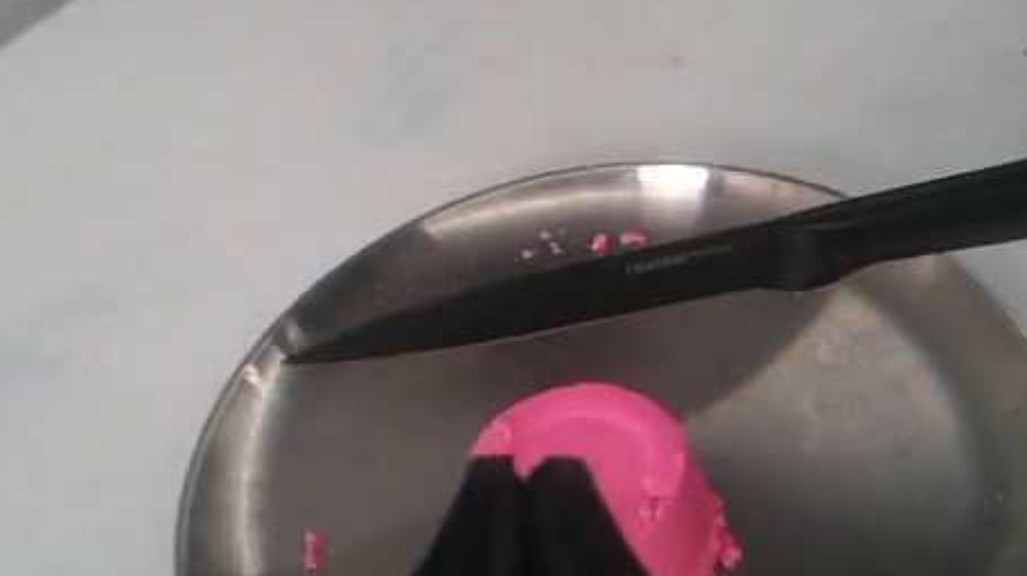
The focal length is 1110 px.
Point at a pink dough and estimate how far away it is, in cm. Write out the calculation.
Location: (642, 461)
Opposite edges: (525, 399), (739, 562)
Size in the image = √((739 - 525)² + (562 - 399)²) = 269 px
Actual size ≈ 7.5 cm
Depth = focal length × actual size / size in the image = 1110 × 7.5 / 269 = 30.9 cm
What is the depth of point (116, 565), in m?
0.345
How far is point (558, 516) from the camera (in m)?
0.100
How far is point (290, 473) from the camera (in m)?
0.366
